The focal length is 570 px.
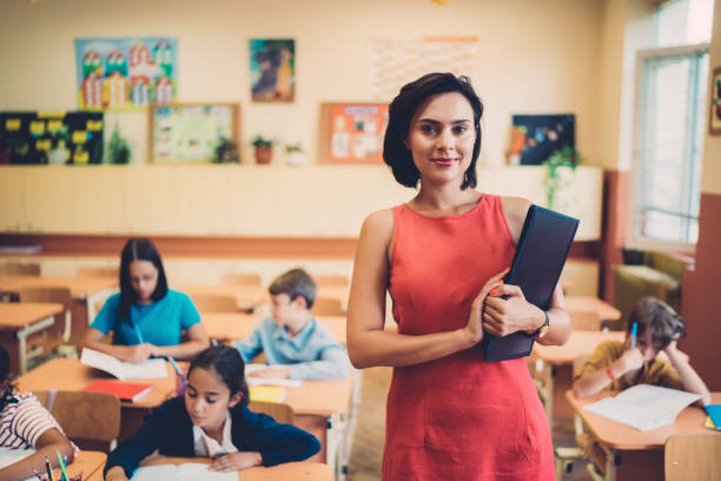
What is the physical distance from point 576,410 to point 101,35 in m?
6.23

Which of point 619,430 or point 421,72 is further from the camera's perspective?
point 421,72

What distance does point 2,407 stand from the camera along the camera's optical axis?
1.94 m

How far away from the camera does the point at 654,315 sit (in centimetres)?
251

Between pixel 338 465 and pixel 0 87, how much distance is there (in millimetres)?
6130

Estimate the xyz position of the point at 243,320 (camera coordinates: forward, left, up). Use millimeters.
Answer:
(3762, 773, -524)

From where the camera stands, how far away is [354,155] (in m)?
6.20

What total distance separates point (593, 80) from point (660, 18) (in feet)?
3.11

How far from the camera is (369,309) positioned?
42.2 inches

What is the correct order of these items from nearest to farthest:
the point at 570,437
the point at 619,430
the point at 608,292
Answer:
1. the point at 619,430
2. the point at 570,437
3. the point at 608,292

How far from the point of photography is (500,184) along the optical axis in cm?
579

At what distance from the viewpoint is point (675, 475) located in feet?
6.60

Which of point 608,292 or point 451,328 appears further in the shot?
point 608,292

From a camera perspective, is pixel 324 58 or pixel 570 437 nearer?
pixel 570 437

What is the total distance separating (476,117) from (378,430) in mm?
3097

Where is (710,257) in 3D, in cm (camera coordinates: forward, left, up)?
(377, -231, -11)

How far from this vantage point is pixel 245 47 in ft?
20.5

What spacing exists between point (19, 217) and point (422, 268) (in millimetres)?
6426

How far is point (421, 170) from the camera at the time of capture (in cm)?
107

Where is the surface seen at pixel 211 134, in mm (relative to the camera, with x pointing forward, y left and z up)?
(6332, 1654, 1170)

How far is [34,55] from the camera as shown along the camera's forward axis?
6469 millimetres

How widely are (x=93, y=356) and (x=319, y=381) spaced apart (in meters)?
1.04

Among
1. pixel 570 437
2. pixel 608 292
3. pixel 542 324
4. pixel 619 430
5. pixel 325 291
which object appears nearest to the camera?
pixel 542 324
